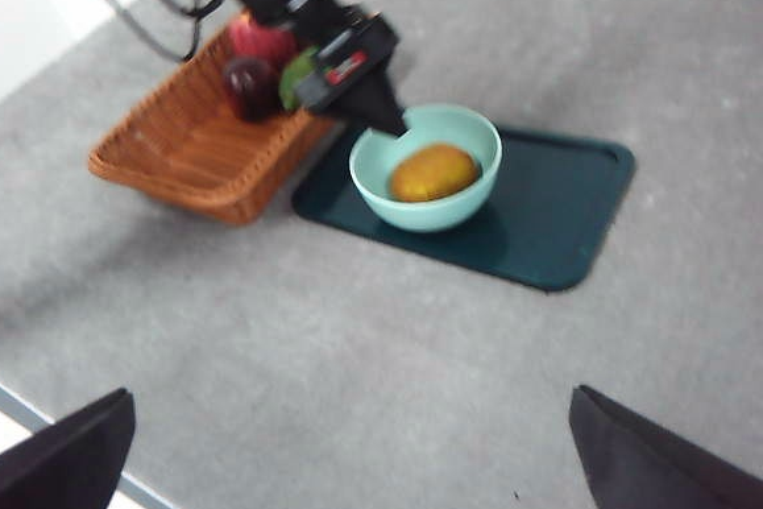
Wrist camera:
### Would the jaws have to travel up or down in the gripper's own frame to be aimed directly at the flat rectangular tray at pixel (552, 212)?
down

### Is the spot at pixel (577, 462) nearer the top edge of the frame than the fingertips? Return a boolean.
false

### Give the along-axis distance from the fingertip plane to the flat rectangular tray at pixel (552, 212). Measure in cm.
35.4cm

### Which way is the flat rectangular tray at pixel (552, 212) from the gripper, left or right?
right

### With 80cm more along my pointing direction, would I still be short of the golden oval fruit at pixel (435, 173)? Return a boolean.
false

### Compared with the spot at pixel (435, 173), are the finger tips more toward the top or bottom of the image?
bottom

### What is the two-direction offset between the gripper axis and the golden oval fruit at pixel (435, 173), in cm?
right: 6.7cm; down: 3.2cm

